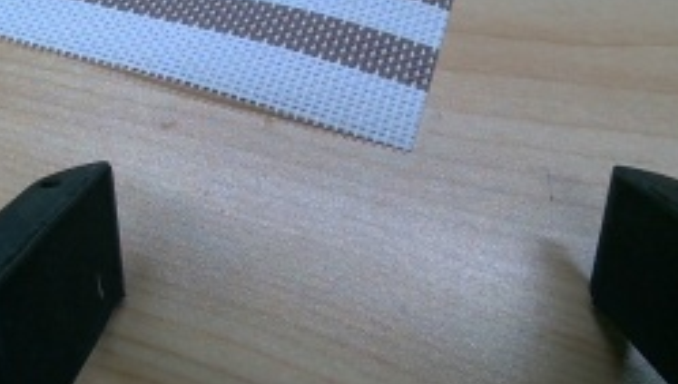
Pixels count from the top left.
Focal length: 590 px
Guess how far point (319, 104) is from the lens. Use cm. -> 11.8
Is point (526, 311) located more distant from the camera compared to point (458, 50)? -> No
How far do you reckon point (12, 88) is from point (526, 311) (cm)? -> 10.7
